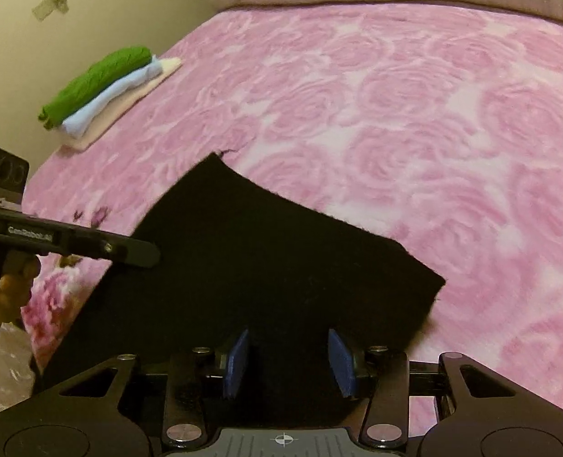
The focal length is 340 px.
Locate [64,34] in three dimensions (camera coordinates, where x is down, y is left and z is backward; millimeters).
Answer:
(-1003, 1092, -1244)

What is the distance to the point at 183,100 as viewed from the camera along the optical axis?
2.015ft

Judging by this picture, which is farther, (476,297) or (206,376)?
(476,297)

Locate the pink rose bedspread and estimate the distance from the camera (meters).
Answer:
[467,129], 0.293 meters

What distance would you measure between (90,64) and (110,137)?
3.941 feet

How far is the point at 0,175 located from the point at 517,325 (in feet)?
1.356

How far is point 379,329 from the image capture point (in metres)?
0.153

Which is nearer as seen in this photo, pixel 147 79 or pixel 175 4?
pixel 147 79

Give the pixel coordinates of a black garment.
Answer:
[266, 266]

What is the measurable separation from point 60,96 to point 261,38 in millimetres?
474

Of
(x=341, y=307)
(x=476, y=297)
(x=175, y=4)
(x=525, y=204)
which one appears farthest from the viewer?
(x=175, y=4)

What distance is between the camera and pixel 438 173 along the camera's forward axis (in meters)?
0.275

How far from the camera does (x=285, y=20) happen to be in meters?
0.699

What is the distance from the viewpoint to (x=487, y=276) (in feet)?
0.663

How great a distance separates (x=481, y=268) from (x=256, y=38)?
0.695m

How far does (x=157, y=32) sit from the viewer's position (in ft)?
5.301

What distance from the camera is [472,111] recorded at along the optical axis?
0.305 metres

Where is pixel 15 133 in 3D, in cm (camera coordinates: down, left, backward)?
(-50.1, 131.7, -125.5)

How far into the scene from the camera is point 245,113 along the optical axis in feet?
1.542
